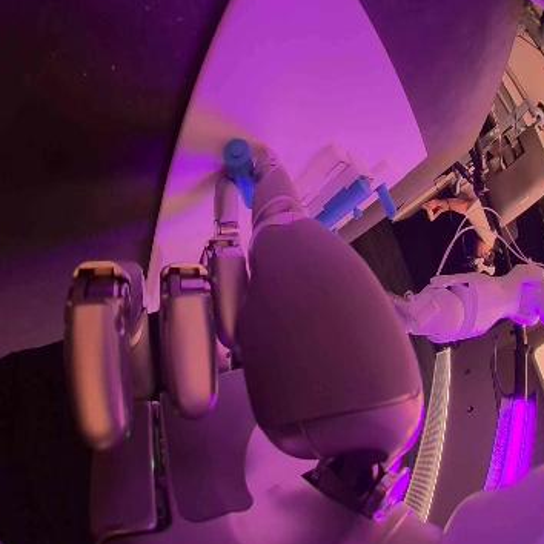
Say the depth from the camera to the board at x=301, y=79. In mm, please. roughly 83mm
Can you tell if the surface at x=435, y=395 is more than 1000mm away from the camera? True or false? true
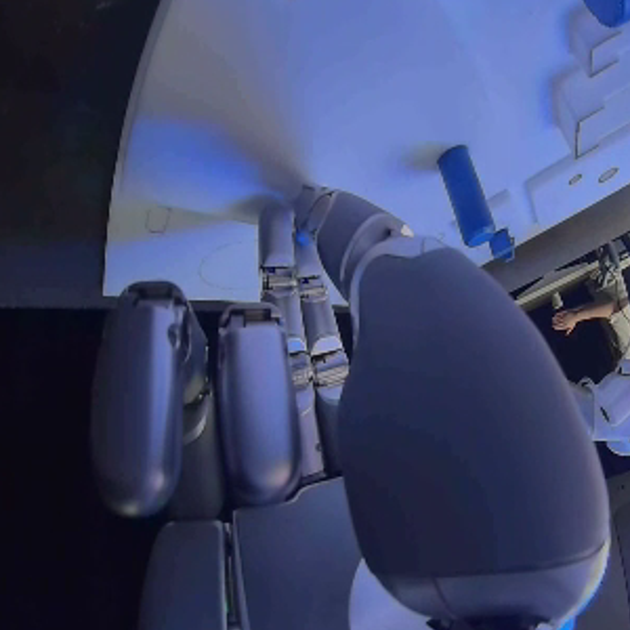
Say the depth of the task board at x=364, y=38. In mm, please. roughly 79mm
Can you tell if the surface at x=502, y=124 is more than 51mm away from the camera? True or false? true
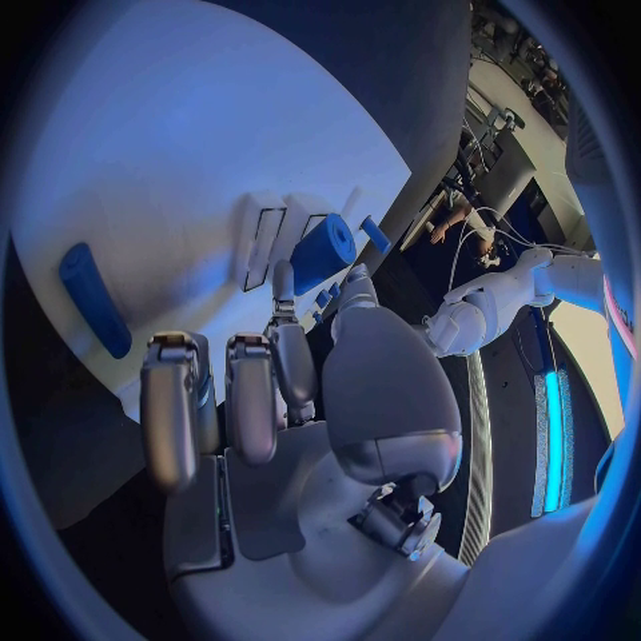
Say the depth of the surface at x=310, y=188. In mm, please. roughly 119mm
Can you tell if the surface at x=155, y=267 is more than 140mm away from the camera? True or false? false
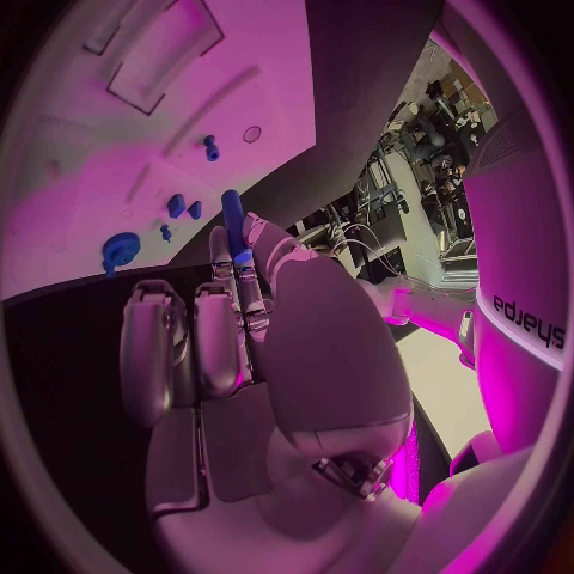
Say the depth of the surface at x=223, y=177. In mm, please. roughly 202mm
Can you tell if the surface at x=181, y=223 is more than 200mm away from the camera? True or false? true
